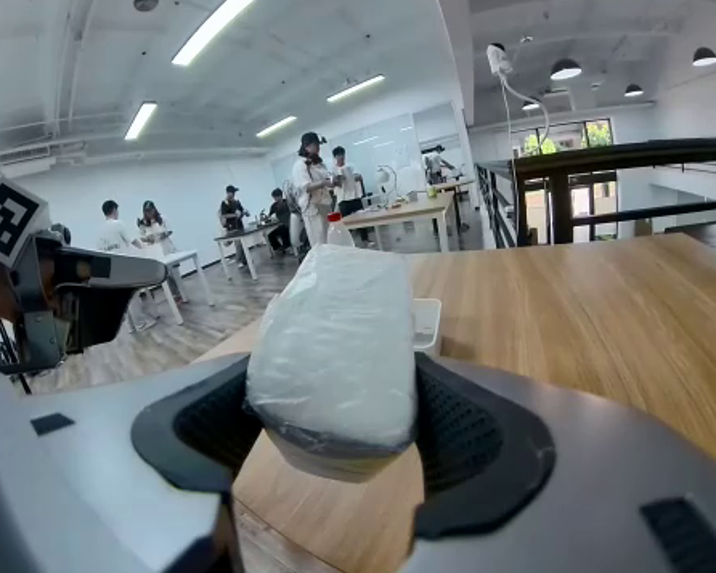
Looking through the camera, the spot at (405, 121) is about 164.8 inches away.
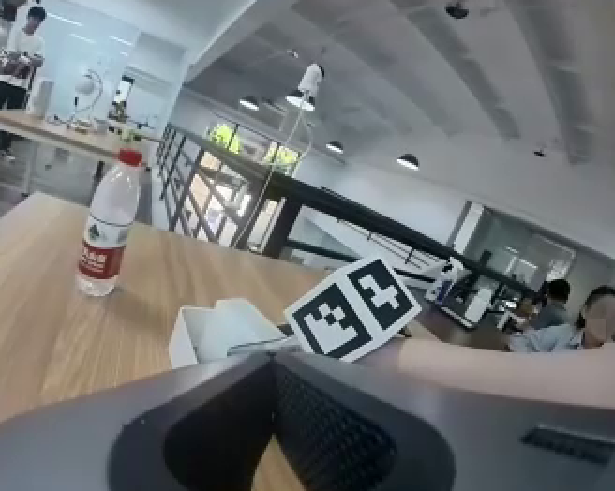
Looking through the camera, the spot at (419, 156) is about 220.7 inches away.
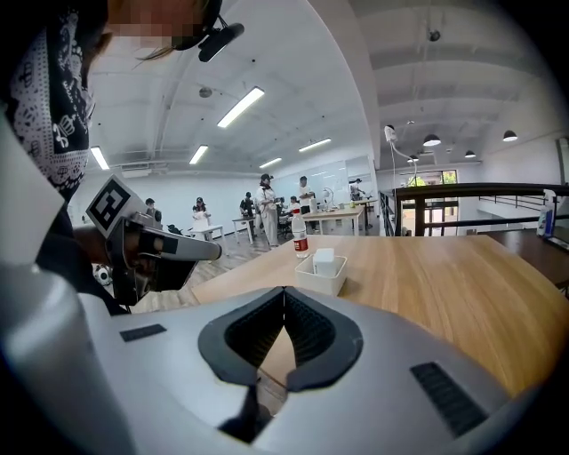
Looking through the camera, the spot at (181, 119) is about 89.4 inches away.
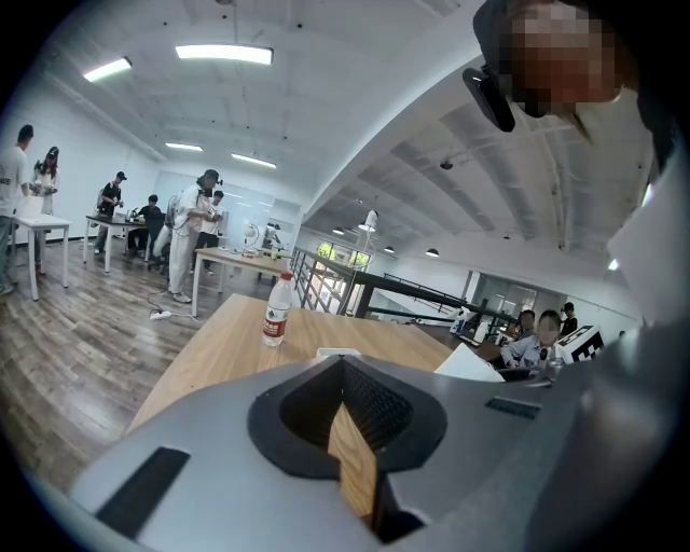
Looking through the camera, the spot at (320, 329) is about 25.7 inches away.
